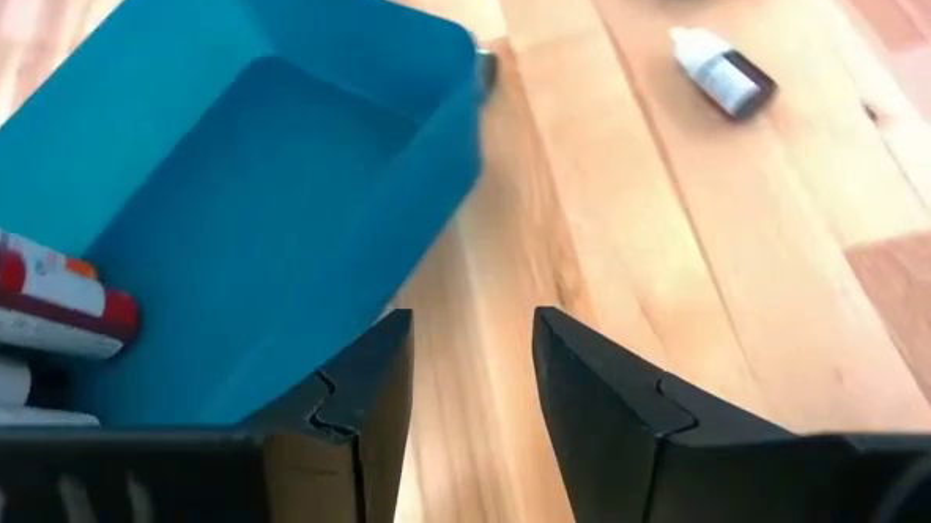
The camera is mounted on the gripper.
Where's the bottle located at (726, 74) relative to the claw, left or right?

right

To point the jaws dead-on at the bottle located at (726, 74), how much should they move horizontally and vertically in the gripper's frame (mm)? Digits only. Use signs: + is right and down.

105, -50

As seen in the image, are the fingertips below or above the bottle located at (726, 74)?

below

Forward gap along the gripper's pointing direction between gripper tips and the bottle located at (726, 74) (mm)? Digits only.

111

